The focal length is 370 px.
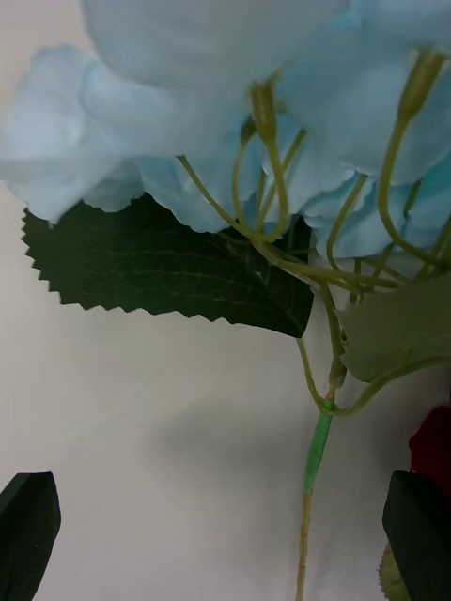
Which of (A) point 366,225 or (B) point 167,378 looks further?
(B) point 167,378

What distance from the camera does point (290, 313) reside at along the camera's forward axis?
0.112 m

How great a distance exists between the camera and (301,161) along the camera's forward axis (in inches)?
3.05

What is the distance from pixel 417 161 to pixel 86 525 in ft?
0.621

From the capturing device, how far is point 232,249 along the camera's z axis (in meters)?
0.111

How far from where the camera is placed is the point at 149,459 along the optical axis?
0.510 ft

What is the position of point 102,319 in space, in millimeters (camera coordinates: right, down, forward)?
(-47, 8, 145)

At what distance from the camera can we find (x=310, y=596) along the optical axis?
16.1 cm

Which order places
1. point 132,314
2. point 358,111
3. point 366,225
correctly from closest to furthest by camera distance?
point 358,111 < point 366,225 < point 132,314

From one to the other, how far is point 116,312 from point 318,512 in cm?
11.7

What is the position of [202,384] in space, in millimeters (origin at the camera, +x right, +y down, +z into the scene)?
(-8, 33, 146)

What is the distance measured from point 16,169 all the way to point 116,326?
0.266ft

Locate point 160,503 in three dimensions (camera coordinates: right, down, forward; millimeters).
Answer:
(-28, 89, 159)

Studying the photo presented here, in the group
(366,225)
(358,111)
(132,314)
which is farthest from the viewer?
(132,314)

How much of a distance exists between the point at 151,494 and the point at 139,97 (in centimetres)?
15.4

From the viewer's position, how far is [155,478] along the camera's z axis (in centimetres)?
15.7

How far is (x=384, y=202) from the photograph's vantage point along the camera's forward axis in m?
0.081

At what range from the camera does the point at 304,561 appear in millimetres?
157

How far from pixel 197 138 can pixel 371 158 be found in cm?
3.4

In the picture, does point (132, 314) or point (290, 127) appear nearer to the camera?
point (290, 127)

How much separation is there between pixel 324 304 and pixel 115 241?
75 mm

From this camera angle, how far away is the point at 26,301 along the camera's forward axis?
147mm
